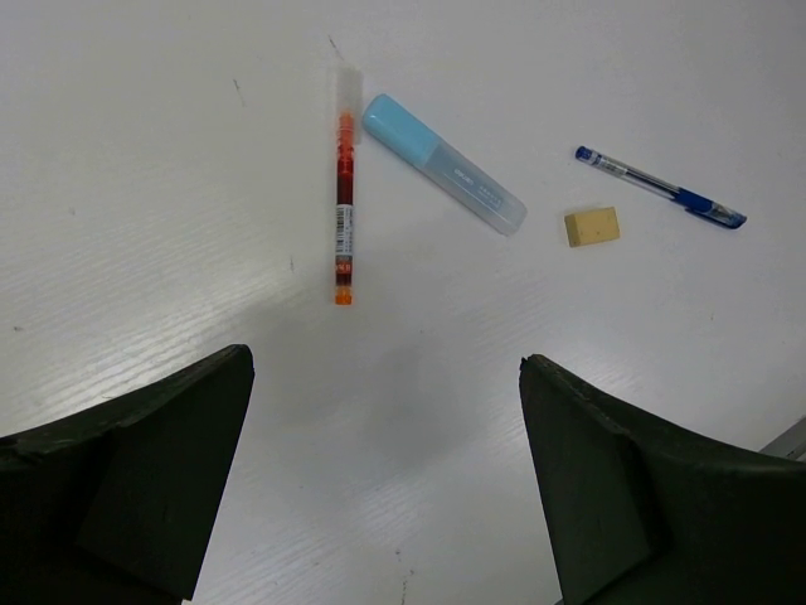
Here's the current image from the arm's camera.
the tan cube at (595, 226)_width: 2 cm
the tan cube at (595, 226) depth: 33 cm
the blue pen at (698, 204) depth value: 36 cm
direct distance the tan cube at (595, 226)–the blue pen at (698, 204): 10 cm
